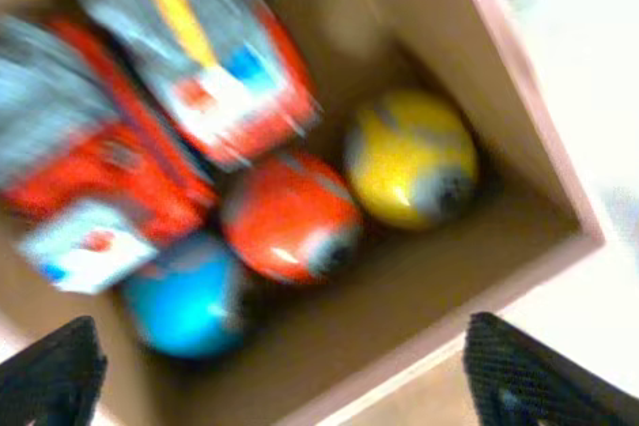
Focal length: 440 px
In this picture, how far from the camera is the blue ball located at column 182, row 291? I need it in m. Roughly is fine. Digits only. 0.19
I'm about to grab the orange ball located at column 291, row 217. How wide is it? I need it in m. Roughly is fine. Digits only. 0.05
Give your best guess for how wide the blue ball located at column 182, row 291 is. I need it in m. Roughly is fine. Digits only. 0.05
